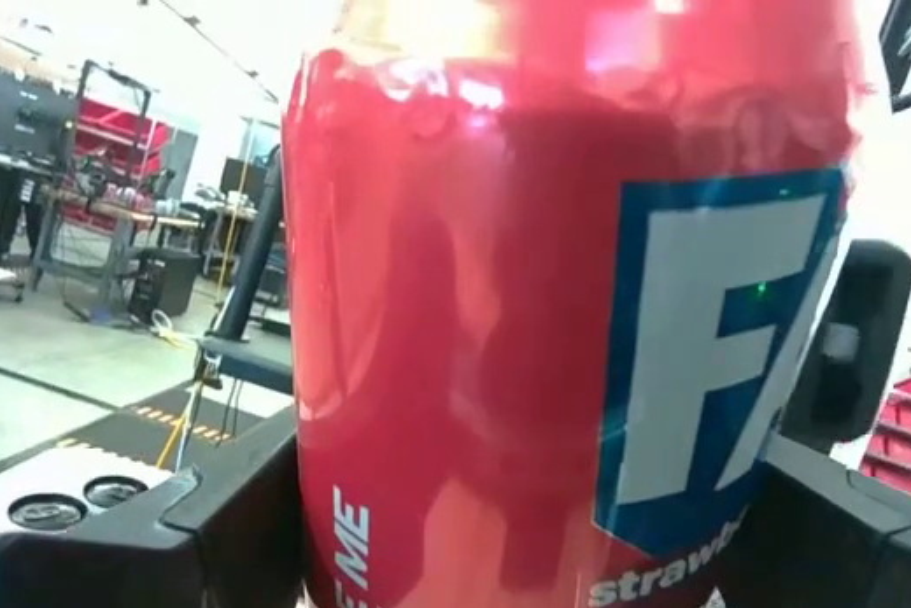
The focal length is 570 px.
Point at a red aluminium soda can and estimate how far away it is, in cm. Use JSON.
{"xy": [568, 158], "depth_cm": 5.4}
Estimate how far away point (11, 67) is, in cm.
428.2
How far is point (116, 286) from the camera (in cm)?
484.1
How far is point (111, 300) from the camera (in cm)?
477.6
